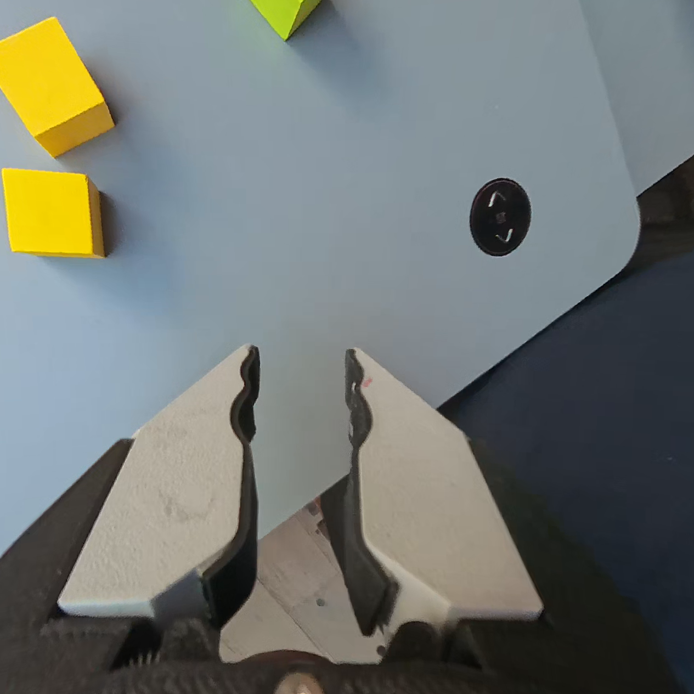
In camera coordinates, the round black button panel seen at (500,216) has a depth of 23.2 cm.
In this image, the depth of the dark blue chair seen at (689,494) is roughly 16.1 cm.
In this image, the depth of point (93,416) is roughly 17.3 cm.
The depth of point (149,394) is 18.0 cm.
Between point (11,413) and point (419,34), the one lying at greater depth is point (419,34).
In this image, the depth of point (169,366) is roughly 18.2 cm.
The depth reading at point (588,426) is 19.7 cm.
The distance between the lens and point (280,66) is 18.6 cm.
